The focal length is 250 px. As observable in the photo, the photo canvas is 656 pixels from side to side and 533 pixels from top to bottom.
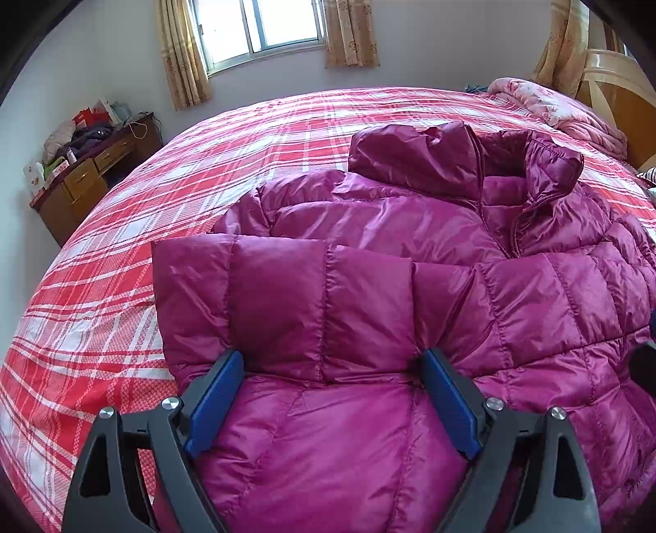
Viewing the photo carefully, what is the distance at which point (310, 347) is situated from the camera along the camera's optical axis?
97 millimetres

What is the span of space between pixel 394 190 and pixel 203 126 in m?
0.931

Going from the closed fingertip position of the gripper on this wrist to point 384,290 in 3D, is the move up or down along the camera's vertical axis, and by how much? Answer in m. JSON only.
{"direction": "up", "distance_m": 0.031}

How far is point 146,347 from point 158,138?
2.363m

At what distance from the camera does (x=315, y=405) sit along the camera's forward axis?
0.087 meters

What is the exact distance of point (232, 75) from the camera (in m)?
1.329

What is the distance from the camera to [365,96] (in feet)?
2.124

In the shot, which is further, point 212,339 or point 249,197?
point 249,197

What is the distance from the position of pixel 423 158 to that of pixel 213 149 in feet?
1.449

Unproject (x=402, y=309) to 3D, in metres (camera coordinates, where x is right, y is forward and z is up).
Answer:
(0.029, 0.099, -0.011)

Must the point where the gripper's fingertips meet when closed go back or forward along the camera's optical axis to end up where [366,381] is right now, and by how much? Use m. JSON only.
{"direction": "back", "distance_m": 0.038}

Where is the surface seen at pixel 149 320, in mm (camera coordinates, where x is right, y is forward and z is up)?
(-130, 148, -27)

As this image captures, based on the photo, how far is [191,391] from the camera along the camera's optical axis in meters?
0.074

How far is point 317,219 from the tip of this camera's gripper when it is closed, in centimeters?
6.9

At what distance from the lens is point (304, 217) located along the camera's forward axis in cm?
13.6

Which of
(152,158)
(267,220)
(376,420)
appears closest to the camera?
(376,420)

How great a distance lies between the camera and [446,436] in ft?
0.231

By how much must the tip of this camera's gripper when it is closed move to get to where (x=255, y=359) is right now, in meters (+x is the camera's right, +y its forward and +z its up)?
(-0.032, -0.029, 0.002)

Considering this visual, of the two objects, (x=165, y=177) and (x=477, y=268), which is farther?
(x=165, y=177)

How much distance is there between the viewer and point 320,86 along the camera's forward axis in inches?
56.89

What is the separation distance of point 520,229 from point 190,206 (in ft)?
1.046

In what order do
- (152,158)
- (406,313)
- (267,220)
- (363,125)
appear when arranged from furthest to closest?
(152,158) → (363,125) → (267,220) → (406,313)

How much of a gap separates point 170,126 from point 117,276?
7.313 feet

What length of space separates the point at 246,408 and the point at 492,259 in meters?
0.139

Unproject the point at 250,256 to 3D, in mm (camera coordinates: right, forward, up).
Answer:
(-33, 102, 11)

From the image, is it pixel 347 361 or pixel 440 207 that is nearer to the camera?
pixel 347 361

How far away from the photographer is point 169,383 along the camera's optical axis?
4.54 inches
